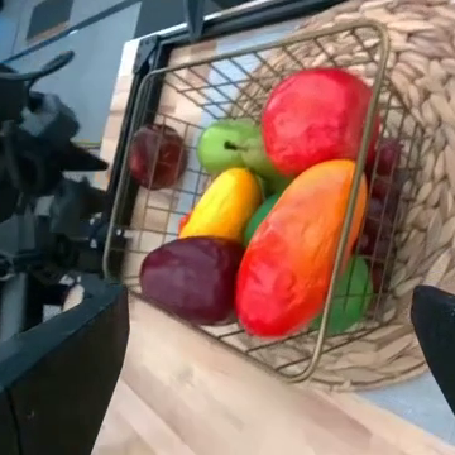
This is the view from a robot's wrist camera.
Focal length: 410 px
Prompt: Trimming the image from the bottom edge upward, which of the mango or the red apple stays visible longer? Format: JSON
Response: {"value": "the red apple"}

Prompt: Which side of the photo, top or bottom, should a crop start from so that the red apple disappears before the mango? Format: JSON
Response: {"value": "top"}

